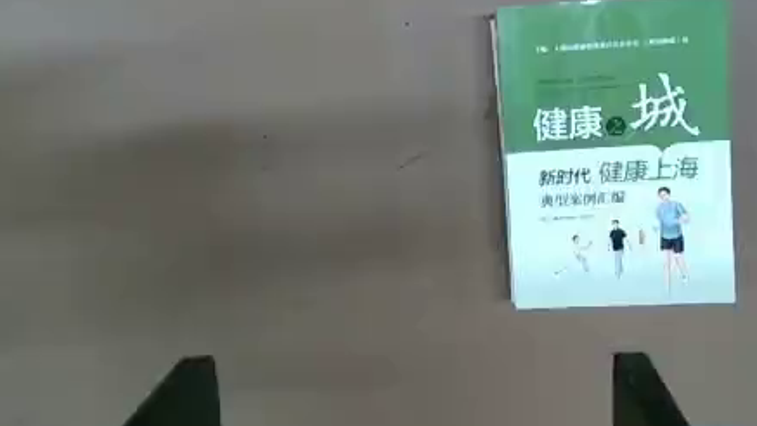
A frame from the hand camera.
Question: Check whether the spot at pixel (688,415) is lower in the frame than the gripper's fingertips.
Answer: Yes

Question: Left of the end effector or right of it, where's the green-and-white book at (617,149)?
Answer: Right

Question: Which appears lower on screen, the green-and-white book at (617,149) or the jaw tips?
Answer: The jaw tips

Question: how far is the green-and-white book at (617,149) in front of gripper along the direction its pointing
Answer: About 365 millimetres

